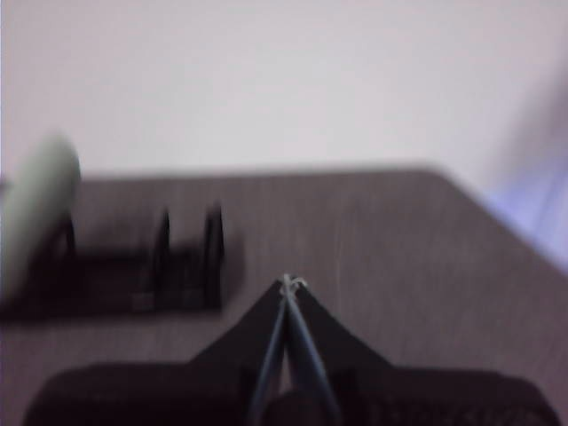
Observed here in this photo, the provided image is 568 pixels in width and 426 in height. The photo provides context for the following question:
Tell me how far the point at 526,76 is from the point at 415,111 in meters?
0.216

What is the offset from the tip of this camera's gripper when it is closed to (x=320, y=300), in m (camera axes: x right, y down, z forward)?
(0.034, 0.076, 0.324)

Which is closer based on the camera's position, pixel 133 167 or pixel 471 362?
pixel 471 362

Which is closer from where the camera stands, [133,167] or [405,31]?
[405,31]

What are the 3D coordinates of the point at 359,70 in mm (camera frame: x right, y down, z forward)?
(124, -255, 724)

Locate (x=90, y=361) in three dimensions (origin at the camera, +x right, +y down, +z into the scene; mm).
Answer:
(-188, 140, 376)

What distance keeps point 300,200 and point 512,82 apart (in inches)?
18.57

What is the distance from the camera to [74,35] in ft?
2.123

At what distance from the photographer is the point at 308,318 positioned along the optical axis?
102 millimetres

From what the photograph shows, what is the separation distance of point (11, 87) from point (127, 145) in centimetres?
20.1

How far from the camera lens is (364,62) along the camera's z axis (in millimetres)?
719

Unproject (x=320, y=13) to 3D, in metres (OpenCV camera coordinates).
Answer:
(0.050, -0.331, 0.671)

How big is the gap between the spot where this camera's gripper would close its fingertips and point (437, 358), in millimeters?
311

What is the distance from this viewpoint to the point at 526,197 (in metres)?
0.902

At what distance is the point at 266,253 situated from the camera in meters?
0.541

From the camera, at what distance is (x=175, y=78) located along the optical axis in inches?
27.43

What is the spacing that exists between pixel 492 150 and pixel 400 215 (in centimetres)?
34.0

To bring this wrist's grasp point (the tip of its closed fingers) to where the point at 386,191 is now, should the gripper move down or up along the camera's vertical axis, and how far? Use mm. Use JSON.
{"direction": "up", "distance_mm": 63}

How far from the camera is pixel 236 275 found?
1.633ft

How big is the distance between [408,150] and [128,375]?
2.677ft

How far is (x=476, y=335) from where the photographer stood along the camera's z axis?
413mm

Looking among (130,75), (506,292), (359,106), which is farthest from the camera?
(359,106)

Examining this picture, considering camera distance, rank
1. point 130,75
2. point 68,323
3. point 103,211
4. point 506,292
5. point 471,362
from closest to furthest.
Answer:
point 471,362, point 68,323, point 506,292, point 103,211, point 130,75

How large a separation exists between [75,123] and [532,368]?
30.00 inches

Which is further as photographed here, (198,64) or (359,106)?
(359,106)

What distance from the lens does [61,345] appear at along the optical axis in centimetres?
39.4

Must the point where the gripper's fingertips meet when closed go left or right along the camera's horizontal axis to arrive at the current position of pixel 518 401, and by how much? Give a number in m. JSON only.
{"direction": "right", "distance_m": 0.031}
